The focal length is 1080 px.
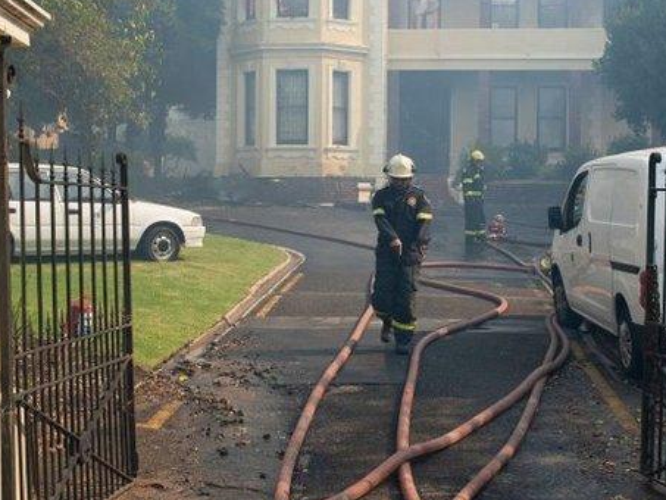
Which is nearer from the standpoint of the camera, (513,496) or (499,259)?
(513,496)

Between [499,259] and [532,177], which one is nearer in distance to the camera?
[499,259]

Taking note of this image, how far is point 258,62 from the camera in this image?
114 ft

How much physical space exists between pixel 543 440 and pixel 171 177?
31.2 meters

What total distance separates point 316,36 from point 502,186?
764 centimetres

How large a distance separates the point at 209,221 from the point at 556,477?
2128 cm

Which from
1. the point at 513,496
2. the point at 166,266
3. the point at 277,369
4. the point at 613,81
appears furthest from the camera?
the point at 613,81

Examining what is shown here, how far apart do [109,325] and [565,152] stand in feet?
101

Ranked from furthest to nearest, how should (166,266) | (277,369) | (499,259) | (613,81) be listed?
(613,81), (499,259), (166,266), (277,369)

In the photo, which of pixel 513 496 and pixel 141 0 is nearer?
pixel 513 496

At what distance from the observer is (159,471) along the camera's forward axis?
705cm

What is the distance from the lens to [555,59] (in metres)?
37.3

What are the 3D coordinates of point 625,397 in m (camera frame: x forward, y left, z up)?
(9.13, -2.49, -1.25)

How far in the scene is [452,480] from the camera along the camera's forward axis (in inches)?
265

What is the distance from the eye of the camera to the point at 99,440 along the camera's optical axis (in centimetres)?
622

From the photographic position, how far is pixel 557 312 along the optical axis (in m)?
12.3

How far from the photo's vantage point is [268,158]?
1357 inches

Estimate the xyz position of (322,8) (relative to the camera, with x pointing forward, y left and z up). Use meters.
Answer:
(34.04, 0.33, 7.70)

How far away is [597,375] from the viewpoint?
32.8 feet

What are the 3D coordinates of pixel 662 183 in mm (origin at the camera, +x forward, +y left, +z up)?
(9782, -3026, 614)

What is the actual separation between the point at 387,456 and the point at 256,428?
49.9 inches

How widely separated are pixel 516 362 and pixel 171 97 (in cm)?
3055

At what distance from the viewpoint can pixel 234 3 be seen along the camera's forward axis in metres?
35.7
